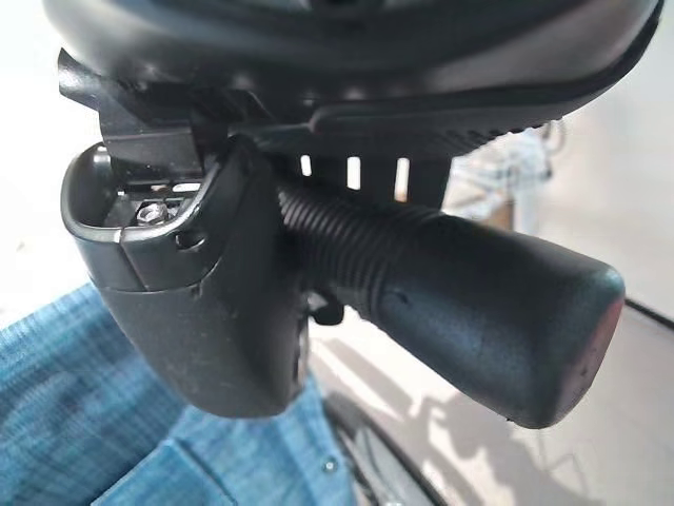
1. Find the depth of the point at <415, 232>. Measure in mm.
75
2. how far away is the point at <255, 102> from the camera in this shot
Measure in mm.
63
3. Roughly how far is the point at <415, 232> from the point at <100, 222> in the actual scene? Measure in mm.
66
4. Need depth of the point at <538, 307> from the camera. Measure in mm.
61
